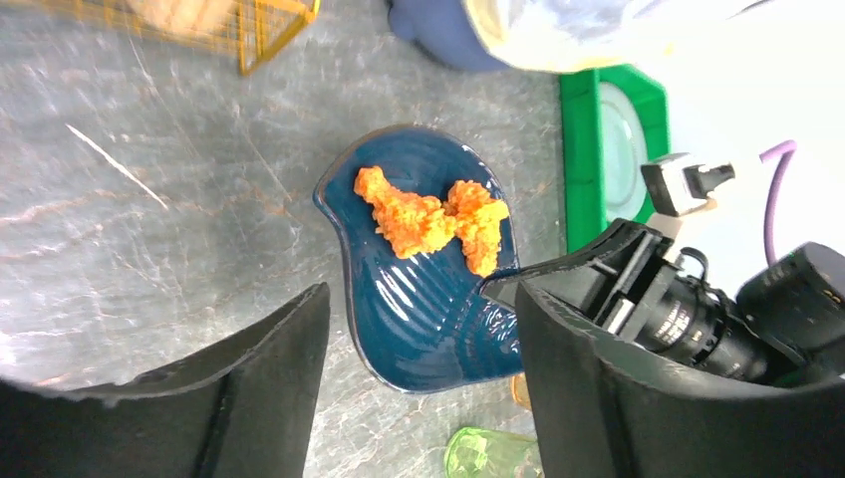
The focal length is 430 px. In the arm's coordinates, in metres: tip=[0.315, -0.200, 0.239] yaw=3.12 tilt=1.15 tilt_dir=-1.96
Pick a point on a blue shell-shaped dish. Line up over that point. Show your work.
Blue shell-shaped dish: pixel (435, 339)
Spot straight below the gripper: (237, 299)
Offset right in the image ≈ 0.091 m
Offset up in the image ≈ -0.025 m
Image right, in the arm's axes = (cos(yaw), sin(yaw)) = (cos(3.12), sin(3.12)) = (-1.000, 0.022)
Image up, in the arm's axes = (-sin(yaw), cos(yaw)) = (-0.022, -1.000)
Move = offset right × image right + offset up × image up = 0.091 × (-1.000, 0.022) + (-0.025) × (-0.022, -1.000) = (-0.090, 0.027) m
New position = tip + move = (0.315, -0.200) + (-0.090, 0.027) = (0.225, -0.173) m
Length of the move = √((-0.090)² + 0.027²) = 0.094 m
Already lined up (within 0.02 m)? 0.094 ≥ 0.02, so no
